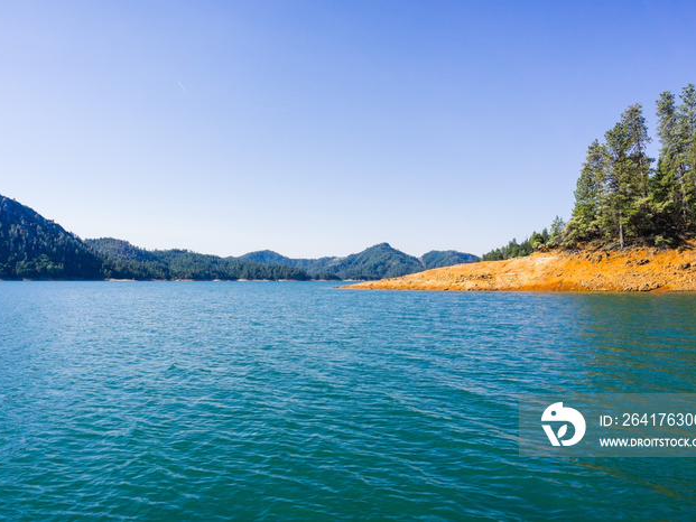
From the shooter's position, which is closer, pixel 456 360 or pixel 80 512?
pixel 80 512

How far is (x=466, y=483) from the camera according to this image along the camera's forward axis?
1203cm

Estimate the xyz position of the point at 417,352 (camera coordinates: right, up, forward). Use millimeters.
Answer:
(5826, -7741, 31679)

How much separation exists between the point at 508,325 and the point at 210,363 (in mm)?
33142

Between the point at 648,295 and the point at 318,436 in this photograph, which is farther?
the point at 648,295

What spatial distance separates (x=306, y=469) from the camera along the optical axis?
1299 centimetres

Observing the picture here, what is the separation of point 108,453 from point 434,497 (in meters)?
12.3

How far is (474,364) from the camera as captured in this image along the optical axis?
27.0 meters

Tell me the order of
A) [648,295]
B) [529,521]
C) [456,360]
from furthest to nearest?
1. [648,295]
2. [456,360]
3. [529,521]

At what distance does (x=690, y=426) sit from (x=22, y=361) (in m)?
42.9

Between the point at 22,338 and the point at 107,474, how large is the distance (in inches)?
1506

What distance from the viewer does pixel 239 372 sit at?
26234mm

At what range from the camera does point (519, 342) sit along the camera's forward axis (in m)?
34.6

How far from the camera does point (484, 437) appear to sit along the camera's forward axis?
15.3m

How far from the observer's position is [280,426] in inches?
663

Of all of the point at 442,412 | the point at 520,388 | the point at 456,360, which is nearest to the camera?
the point at 442,412

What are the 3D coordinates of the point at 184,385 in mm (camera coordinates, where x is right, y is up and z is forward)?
(-10202, -7837, 23253)

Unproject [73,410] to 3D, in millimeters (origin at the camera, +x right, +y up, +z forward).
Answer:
(-14159, -7755, 19140)

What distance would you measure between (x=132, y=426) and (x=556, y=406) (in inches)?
795

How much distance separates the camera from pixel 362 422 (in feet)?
55.8

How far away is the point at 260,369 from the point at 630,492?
21582 millimetres

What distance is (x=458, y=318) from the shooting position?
51.8m

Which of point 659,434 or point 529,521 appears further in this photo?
point 659,434
